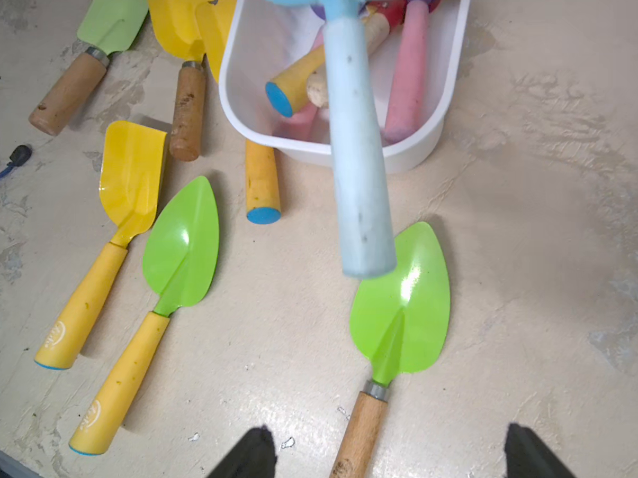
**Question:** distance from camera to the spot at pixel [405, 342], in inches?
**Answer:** about 10.1 in

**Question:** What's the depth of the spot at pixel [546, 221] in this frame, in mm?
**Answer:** about 237 mm

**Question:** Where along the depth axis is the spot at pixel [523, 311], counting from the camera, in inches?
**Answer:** about 9.1 in

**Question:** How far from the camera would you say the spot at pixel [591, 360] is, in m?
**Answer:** about 0.210 m

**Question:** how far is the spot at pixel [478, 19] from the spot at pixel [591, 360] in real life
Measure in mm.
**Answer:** about 262 mm

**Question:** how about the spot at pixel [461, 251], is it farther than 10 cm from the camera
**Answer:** yes

